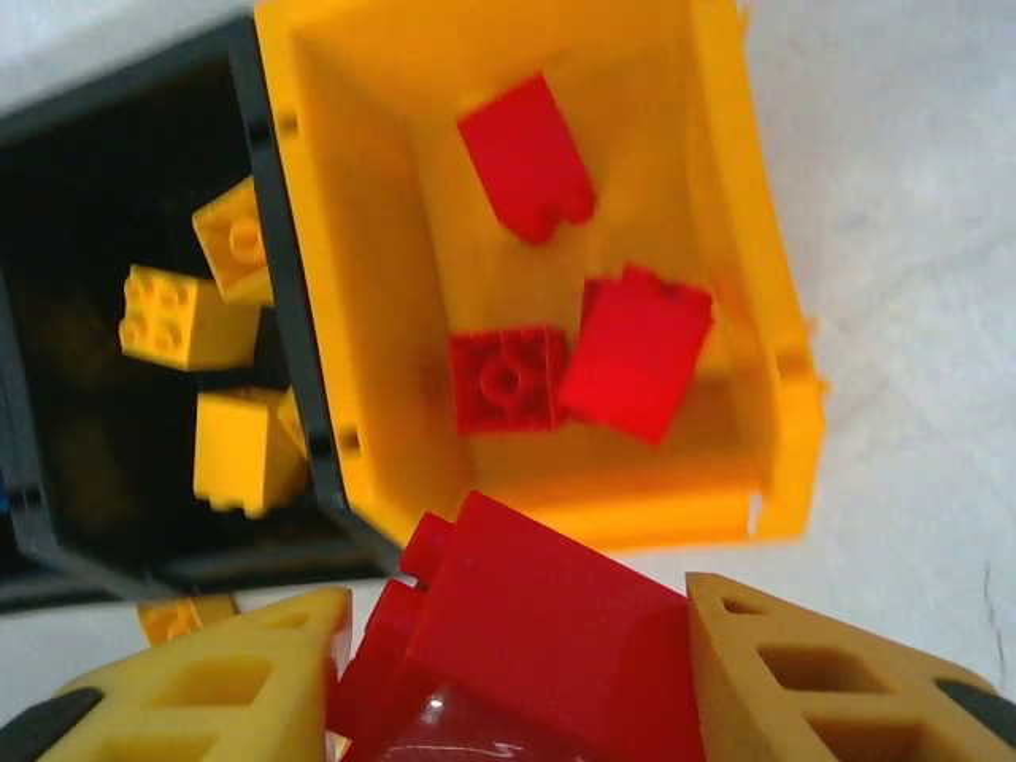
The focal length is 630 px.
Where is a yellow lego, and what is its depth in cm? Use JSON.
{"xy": [178, 324], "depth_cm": 22.9}
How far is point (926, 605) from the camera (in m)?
0.205
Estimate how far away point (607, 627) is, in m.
0.079
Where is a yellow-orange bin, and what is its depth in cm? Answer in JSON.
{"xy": [410, 262], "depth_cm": 21.5}
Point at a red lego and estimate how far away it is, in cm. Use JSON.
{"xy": [519, 143], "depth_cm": 19.7}
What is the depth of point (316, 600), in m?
0.084
